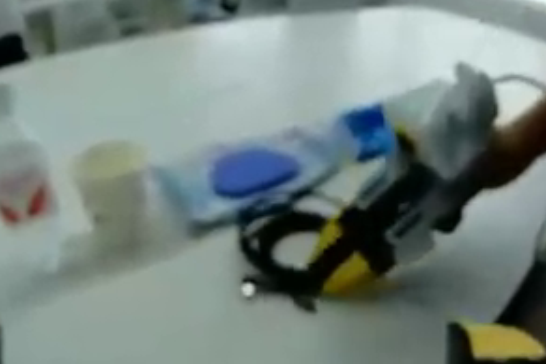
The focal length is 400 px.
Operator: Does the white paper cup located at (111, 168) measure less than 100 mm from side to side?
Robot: Yes.
